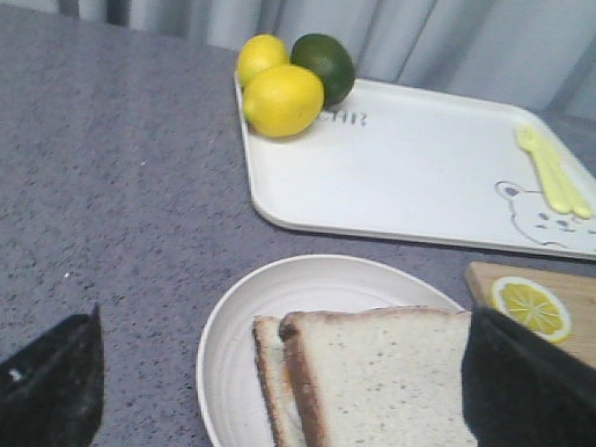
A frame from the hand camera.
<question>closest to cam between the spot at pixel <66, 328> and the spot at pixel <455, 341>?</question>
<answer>the spot at pixel <66, 328></answer>
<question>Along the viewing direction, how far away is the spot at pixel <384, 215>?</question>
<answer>49.4 centimetres</answer>
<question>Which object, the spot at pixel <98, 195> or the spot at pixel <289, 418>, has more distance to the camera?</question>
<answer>the spot at pixel <98, 195></answer>
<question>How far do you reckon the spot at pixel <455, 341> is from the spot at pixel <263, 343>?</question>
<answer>12.3 centimetres</answer>
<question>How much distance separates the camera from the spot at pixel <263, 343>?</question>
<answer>33.5 centimetres</answer>
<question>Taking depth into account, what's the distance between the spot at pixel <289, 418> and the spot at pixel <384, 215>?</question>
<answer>23.5 centimetres</answer>
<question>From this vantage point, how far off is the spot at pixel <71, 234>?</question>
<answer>38.1 centimetres</answer>
